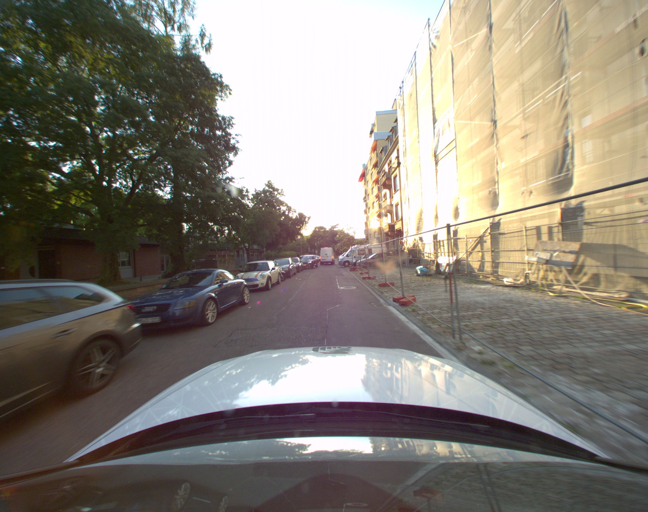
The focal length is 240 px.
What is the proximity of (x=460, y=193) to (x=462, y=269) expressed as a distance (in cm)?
402

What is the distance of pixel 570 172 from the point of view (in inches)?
281

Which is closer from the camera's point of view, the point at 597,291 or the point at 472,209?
the point at 597,291

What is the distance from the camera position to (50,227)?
1051 centimetres

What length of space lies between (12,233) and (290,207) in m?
31.2

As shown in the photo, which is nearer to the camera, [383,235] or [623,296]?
[623,296]

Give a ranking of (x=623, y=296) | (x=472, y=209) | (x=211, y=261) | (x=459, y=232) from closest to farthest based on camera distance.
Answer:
(x=623, y=296)
(x=459, y=232)
(x=472, y=209)
(x=211, y=261)

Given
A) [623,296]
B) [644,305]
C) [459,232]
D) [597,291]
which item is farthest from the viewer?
[459,232]

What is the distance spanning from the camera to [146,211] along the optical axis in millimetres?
11189

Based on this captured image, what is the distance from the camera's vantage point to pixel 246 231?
23.3 meters

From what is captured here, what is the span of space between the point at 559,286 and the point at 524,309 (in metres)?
2.25

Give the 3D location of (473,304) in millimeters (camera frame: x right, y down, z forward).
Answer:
(3876, 1317, 6495)

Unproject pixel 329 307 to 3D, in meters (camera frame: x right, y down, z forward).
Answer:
(0.04, 1.55, 7.17)

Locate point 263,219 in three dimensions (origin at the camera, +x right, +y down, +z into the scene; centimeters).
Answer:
(-636, -338, 2388)

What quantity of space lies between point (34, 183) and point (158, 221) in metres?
3.78

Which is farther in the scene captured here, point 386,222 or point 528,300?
point 386,222

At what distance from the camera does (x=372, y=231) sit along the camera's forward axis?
157 feet

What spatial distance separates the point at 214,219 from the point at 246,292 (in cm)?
568

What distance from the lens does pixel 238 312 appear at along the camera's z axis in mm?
7071

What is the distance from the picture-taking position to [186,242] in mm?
13618

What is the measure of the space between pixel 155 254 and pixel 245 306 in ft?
75.9

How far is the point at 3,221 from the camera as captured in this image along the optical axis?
9.70 metres

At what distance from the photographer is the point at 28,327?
7.87ft
